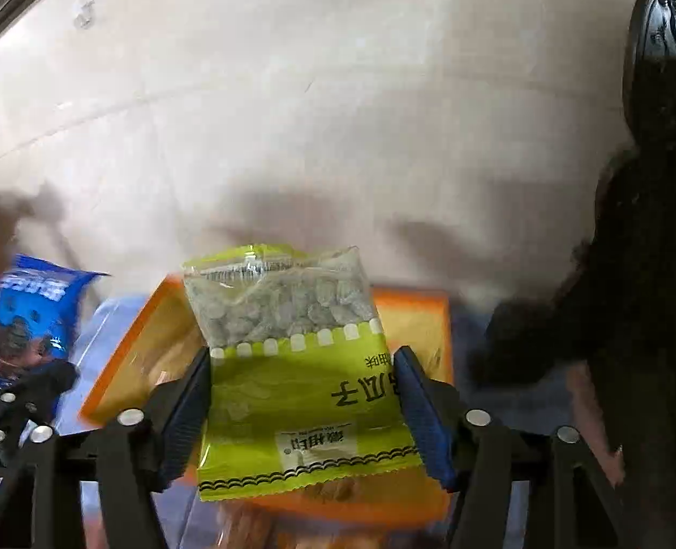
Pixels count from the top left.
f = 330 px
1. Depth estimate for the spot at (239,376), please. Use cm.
roughly 11.3 cm
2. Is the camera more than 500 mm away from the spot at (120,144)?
no
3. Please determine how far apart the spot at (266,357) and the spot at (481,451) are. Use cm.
roughly 8.0 cm
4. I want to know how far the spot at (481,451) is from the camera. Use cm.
roughly 6.8 cm
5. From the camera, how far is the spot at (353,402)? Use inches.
roughly 4.5 in
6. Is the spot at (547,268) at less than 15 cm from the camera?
no
